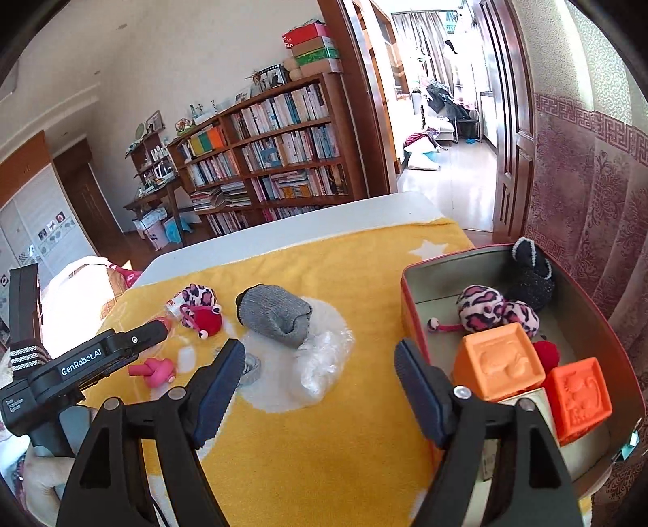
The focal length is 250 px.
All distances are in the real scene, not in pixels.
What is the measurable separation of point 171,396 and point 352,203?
0.536 m

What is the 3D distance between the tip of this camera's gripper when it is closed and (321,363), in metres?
0.081

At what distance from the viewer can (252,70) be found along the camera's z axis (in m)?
1.204

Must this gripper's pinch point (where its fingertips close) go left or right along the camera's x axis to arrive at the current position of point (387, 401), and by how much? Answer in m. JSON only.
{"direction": "right", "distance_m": 0.058}

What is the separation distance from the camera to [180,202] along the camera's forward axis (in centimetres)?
237.3

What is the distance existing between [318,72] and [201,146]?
47.70 inches

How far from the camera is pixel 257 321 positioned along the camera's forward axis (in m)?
0.265

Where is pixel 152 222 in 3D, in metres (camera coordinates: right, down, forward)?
(-2.062, -0.667, 2.527)

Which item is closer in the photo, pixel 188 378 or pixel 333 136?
pixel 188 378

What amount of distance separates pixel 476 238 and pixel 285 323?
1.633 m

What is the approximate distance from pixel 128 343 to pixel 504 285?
0.370 m

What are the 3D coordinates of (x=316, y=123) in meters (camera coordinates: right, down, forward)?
(-0.010, -0.854, 1.204)

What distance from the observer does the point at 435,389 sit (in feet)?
0.239

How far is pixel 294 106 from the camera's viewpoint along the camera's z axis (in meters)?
1.204

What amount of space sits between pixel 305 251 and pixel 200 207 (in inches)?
80.23

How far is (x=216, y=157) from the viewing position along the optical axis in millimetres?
1707

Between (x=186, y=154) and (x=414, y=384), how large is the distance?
2424 mm

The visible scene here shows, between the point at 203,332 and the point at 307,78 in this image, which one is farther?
the point at 307,78

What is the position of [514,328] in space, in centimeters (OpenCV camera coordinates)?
(14.8, 3.9, 14.2)

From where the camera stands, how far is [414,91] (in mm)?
3149

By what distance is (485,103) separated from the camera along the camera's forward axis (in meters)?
2.630

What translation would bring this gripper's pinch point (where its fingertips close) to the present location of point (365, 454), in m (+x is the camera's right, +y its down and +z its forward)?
(0.035, 0.101, 0.026)

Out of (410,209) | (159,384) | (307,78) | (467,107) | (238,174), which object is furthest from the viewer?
(467,107)

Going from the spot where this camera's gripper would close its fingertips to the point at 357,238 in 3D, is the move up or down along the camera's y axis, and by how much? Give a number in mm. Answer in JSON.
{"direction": "up", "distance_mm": 100}

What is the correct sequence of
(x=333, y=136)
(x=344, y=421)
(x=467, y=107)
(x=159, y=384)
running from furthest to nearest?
(x=467, y=107)
(x=333, y=136)
(x=159, y=384)
(x=344, y=421)

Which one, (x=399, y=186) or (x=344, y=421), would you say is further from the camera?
(x=399, y=186)

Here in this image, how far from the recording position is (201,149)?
172.5 centimetres
